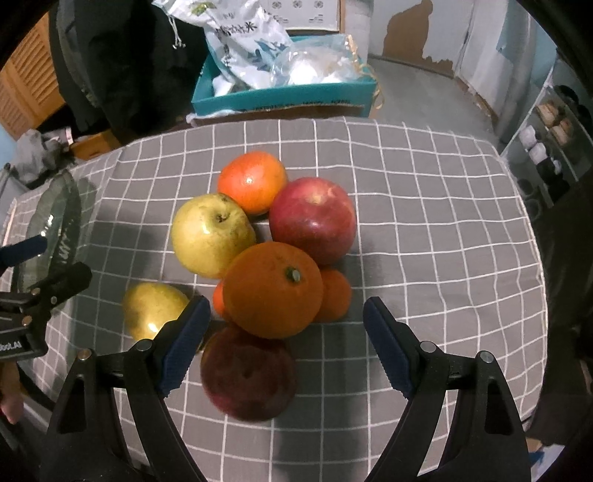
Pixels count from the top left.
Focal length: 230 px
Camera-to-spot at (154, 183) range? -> 25.0cm
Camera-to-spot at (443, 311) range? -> 17.5cm
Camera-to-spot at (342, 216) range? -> 16.2cm
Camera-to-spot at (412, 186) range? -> 23.0cm
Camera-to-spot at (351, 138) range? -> 24.0cm
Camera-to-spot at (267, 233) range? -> 22.6cm
